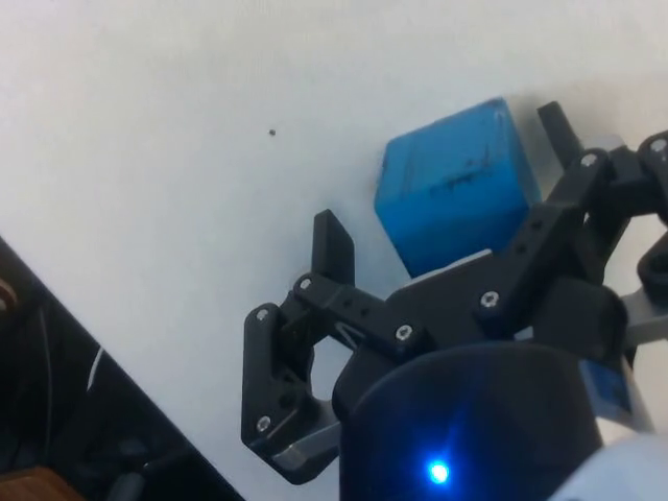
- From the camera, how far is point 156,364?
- I'd say 37.2 cm.
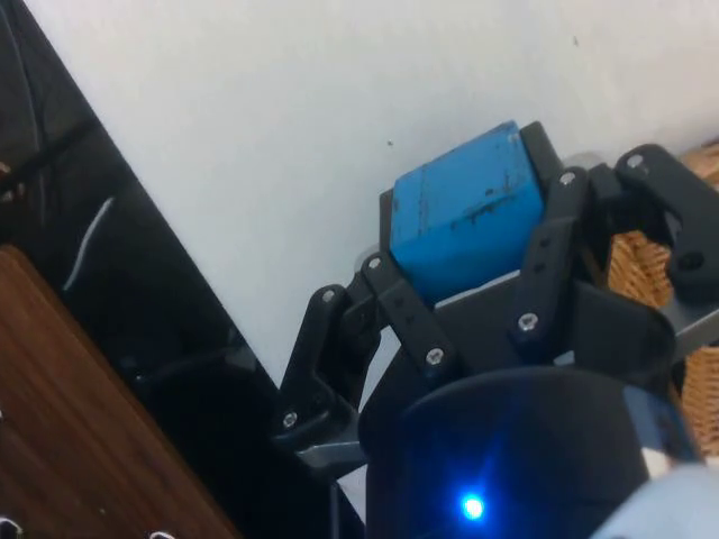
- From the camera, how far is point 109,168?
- I'd say 129.0 cm.
